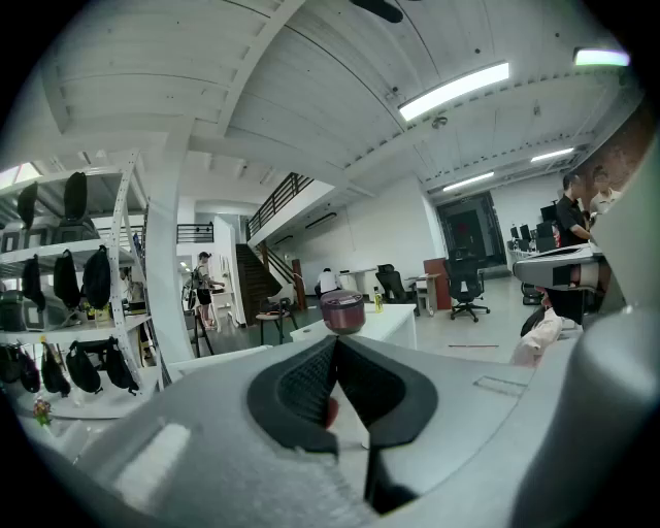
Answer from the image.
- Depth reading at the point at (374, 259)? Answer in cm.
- 364 cm
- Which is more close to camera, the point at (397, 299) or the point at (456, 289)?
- the point at (456, 289)
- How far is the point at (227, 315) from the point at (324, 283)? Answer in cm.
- 248 cm
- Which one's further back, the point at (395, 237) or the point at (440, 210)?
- the point at (440, 210)
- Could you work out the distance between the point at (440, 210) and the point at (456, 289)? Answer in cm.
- 376 cm
